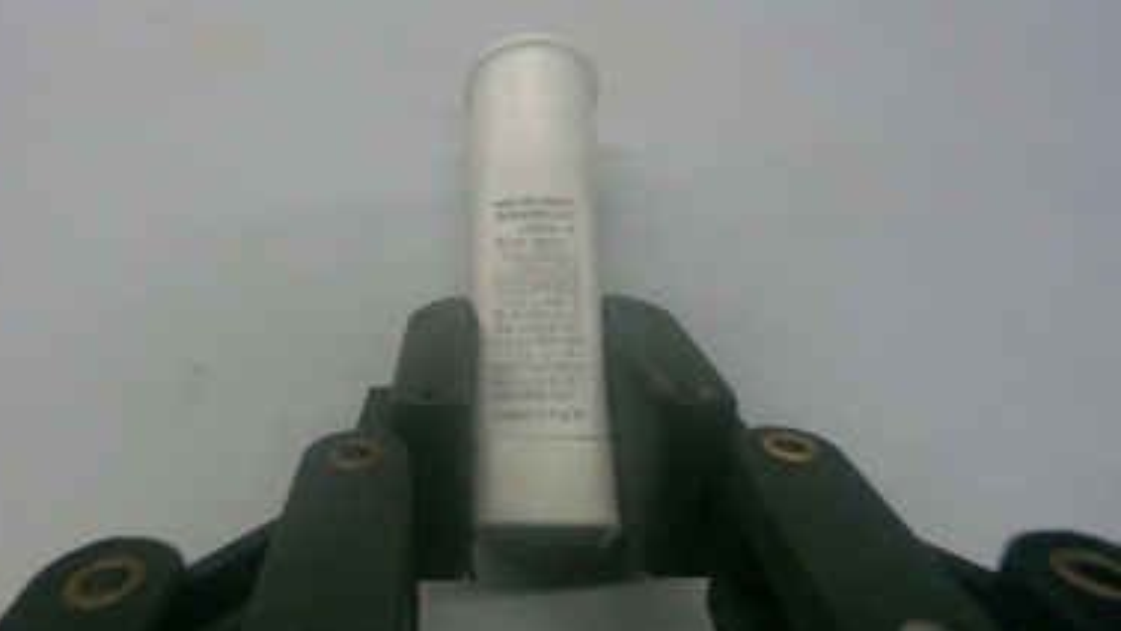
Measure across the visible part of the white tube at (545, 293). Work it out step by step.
Actual span ≈ 1.7 cm
Edges: (473, 295), (598, 293)
Span in pixels = √((598 - 473)² + (295 - 293)²) = 125 px
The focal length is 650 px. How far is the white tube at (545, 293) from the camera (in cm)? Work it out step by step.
Depth = focal length · actual span / span in pixels = 650 · 1.7 / 125 = 8.8 cm
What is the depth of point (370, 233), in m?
0.131
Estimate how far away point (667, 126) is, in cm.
14.2
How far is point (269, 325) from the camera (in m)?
0.121
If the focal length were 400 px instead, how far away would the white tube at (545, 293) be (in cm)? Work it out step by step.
Depth = focal length · actual span / span in pixels = 400 · 1.7 / 125 = 5.4 cm
